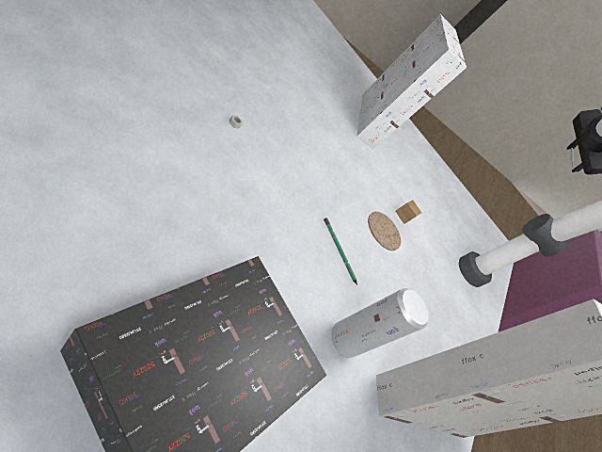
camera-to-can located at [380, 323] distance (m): 0.488
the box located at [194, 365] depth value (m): 0.354
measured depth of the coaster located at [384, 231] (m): 0.774
